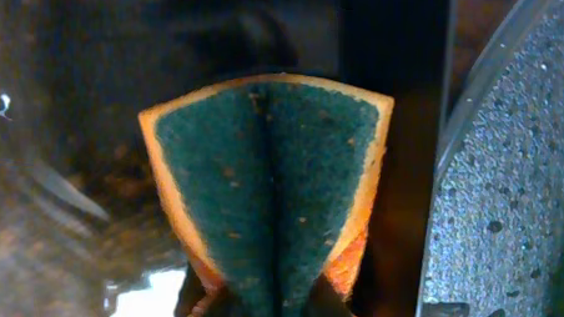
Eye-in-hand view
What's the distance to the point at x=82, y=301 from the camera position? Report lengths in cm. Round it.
11cm
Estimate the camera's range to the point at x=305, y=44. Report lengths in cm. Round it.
11cm
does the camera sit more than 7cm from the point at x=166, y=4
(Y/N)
Y
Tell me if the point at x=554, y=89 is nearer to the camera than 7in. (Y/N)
Y
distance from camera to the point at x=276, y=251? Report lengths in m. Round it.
0.08m
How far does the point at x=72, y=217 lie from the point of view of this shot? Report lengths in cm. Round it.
10cm
